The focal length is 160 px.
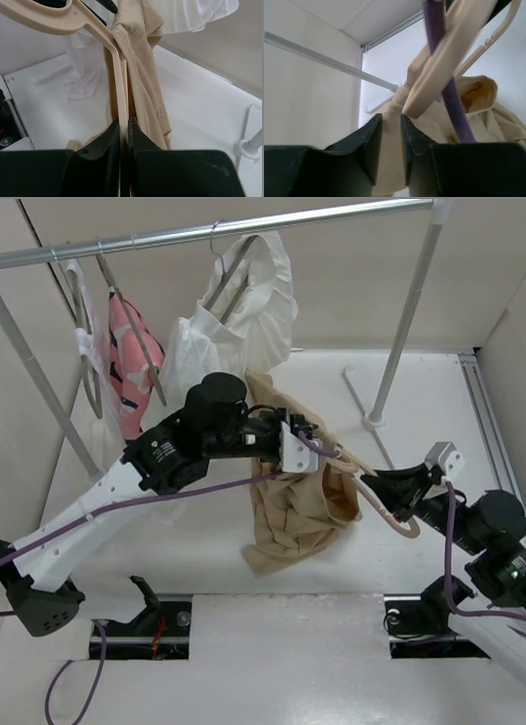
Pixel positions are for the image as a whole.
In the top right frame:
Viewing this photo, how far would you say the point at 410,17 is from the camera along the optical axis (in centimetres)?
73.8

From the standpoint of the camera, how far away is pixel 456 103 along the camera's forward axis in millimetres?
134

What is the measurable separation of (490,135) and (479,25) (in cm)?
31.7

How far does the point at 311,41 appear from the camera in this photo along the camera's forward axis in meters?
0.69

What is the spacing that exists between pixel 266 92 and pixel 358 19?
49.9 cm

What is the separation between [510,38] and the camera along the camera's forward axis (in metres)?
0.42

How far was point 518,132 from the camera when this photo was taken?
0.35m

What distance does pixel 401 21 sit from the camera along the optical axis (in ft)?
2.51

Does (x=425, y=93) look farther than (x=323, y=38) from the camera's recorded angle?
No

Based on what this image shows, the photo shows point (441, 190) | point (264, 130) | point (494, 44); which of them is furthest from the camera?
point (264, 130)

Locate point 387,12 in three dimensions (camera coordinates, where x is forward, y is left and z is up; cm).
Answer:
(72.5, 4.2, 40.3)

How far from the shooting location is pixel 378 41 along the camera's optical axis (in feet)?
2.73

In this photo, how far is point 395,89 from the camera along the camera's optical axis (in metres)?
0.60

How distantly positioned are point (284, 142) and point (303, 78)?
251 millimetres

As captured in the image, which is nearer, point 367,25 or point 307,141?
point 307,141

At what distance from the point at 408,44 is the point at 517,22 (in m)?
0.37

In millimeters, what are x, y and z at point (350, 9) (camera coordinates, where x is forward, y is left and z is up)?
(713, 205, 408)
